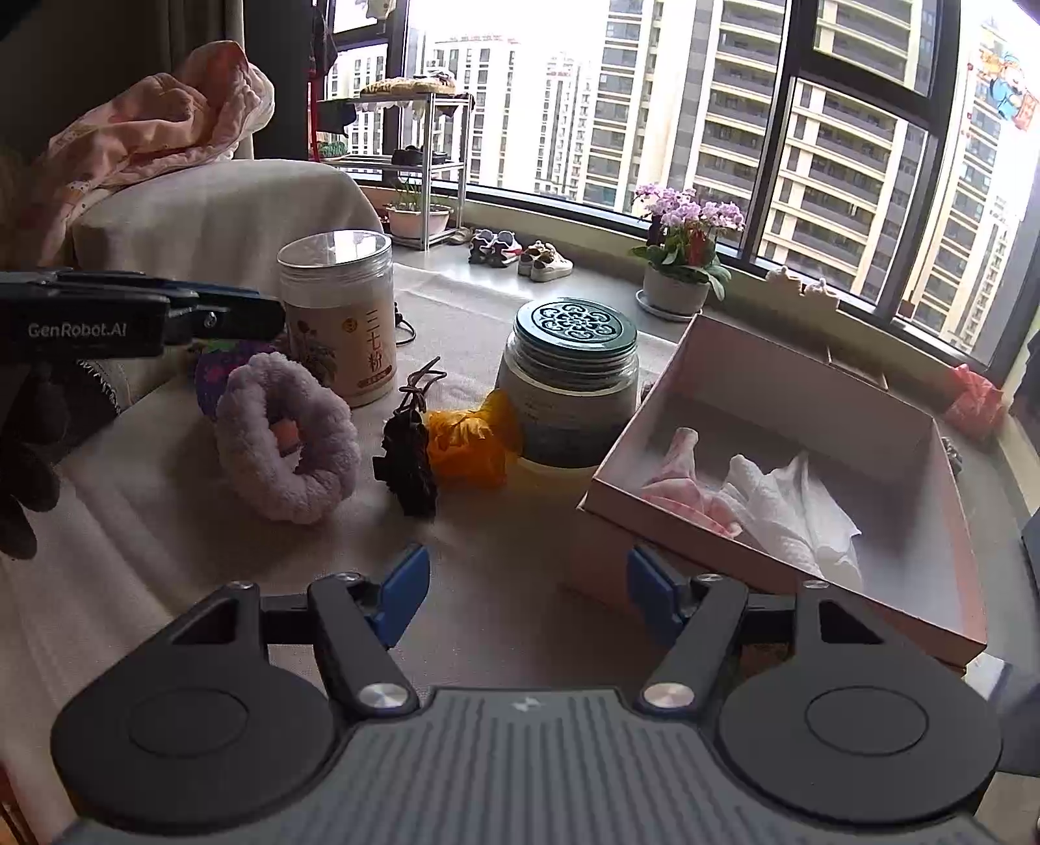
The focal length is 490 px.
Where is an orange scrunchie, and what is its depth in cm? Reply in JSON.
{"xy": [471, 447], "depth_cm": 25.6}
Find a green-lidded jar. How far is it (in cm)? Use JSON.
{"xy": [569, 371], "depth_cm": 23.6}
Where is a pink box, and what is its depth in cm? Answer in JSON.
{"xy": [760, 400], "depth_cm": 32.6}
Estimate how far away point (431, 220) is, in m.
2.18
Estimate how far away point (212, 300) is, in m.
0.20
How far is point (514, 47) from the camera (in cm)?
179.9
